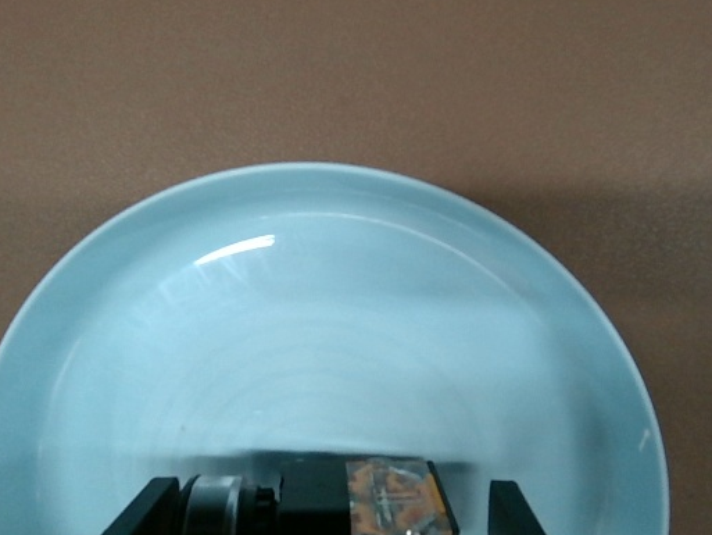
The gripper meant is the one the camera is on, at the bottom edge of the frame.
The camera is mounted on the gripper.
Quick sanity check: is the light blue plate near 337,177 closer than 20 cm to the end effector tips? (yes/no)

Yes

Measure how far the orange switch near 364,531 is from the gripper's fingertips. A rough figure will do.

4 cm

